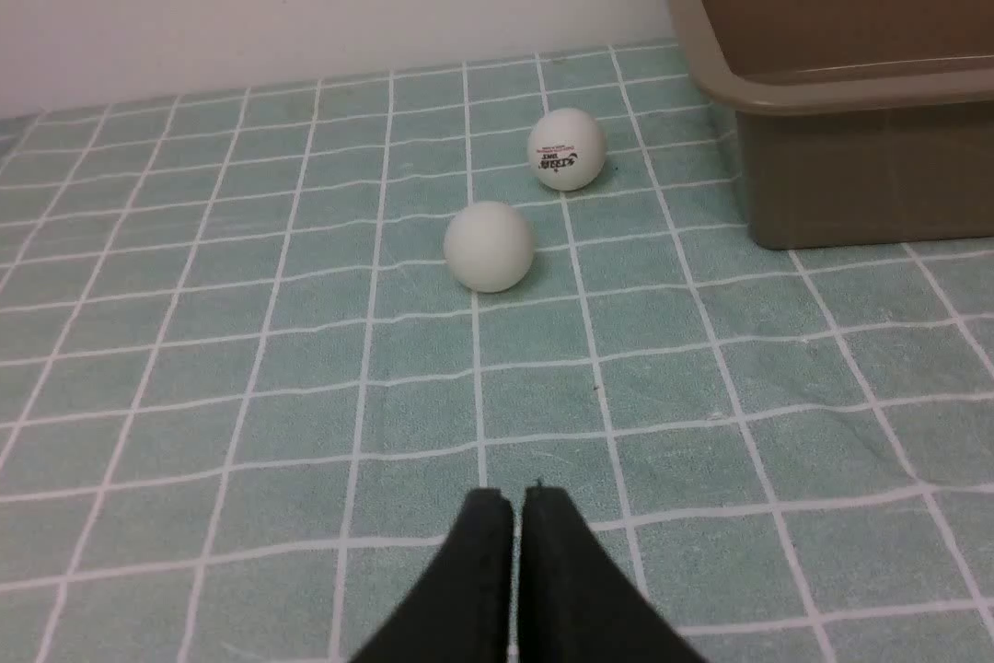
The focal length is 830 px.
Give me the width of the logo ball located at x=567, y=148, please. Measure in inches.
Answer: Roughly 1.5 inches
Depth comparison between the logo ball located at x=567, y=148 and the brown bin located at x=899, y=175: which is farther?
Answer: The logo ball
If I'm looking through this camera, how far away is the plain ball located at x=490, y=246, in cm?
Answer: Roughly 35.1 centimetres
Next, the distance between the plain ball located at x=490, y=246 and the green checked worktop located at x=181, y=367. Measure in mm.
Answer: Roughly 138 millimetres
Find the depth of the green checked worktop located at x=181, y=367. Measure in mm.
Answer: Roughly 348 millimetres
